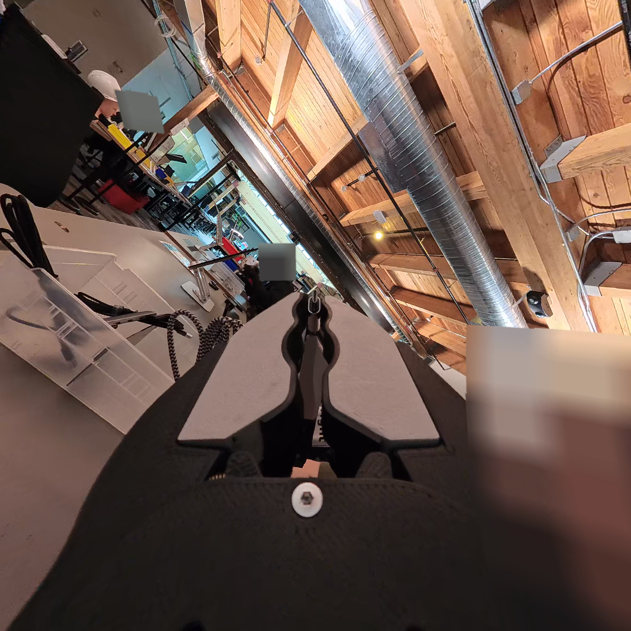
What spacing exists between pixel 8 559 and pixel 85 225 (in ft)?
3.06

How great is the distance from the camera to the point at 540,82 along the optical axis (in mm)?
1965

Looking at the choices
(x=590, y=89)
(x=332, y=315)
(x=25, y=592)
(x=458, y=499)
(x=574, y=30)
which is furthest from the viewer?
(x=590, y=89)

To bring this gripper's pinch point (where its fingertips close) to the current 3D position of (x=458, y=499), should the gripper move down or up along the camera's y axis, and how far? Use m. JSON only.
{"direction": "down", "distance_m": 0.046}

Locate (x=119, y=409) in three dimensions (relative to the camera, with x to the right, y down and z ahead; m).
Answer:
(-0.254, 0.122, 0.343)

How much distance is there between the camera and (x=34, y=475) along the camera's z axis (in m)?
0.24

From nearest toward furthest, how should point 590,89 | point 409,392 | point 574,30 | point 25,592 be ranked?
1. point 409,392
2. point 25,592
3. point 574,30
4. point 590,89

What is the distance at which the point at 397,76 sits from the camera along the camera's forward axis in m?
2.04

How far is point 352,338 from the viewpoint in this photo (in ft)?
0.32

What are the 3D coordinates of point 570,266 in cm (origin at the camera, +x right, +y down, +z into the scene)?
(237.9, -45.8, 246.8)

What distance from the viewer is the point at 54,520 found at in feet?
0.76

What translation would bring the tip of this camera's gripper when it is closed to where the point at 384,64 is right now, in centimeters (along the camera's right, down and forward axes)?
(52.2, -188.4, 185.3)

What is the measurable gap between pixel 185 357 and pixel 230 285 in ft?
5.30

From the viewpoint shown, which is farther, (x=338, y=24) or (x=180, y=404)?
(x=338, y=24)

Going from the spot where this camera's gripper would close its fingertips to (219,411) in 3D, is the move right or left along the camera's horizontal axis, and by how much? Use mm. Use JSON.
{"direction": "left", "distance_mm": 25}

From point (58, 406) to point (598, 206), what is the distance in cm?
348.9

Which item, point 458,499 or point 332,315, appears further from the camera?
point 332,315

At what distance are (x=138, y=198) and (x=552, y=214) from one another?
5259 millimetres

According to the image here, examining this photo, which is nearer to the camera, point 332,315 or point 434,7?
point 332,315

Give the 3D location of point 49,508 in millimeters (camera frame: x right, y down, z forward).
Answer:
(-236, 172, 235)

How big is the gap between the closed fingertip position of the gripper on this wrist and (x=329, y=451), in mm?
157

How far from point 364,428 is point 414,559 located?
27 mm

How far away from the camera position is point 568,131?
6.765ft

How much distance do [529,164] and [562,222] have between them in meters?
0.66

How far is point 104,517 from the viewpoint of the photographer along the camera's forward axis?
0.05m

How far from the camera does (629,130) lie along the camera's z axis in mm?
1723

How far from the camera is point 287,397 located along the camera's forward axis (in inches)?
2.93
